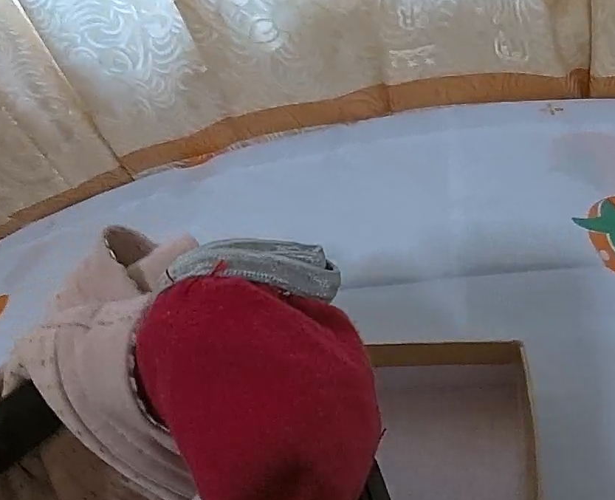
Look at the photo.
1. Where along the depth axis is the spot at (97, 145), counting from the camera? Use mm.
Close to 493 mm.
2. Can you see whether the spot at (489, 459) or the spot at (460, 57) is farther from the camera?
The spot at (460, 57), by depth.
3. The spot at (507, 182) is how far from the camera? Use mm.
Roughly 279 mm from the viewpoint.
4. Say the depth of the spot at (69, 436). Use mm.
I'd estimate 117 mm.
